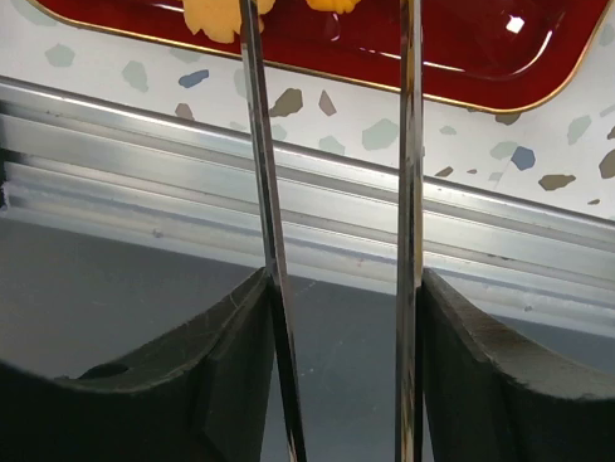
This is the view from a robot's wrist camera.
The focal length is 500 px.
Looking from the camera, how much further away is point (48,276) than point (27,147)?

5.8 centimeters

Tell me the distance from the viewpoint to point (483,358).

7.9 centimeters

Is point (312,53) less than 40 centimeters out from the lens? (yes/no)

yes

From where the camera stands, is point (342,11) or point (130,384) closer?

point (130,384)

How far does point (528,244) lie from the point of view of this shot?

29.2 centimeters

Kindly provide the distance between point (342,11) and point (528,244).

18.2 centimeters

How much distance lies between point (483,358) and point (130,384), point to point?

5.3 centimeters

